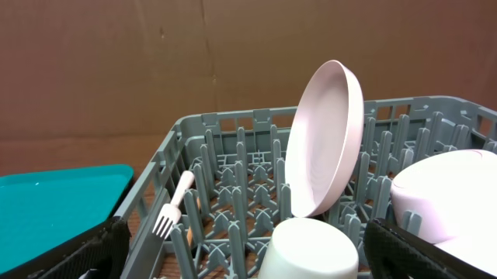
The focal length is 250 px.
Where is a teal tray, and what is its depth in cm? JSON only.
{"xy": [57, 201], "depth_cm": 42.5}
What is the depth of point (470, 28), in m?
0.51
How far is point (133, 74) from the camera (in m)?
0.60
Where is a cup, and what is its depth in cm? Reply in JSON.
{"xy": [311, 253], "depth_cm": 15.7}
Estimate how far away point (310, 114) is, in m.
0.36
